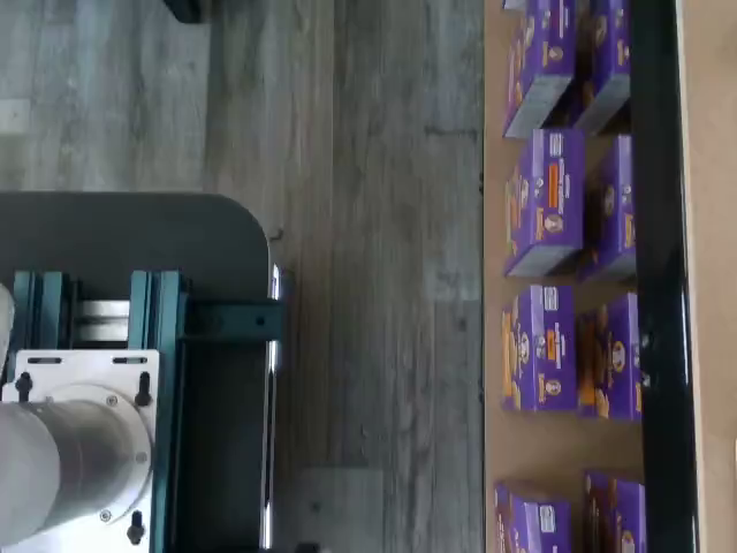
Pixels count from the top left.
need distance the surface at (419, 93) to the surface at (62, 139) about 56.4 cm
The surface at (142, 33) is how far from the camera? about 112.4 cm
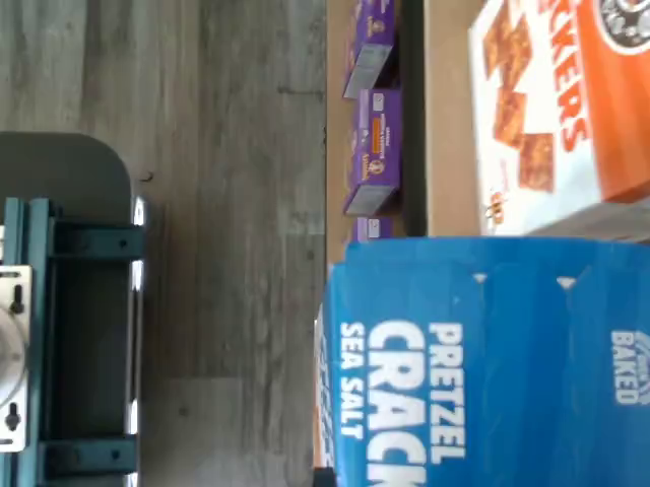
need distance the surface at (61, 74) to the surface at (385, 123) about 61.5 cm
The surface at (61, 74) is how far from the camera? about 108.7 cm
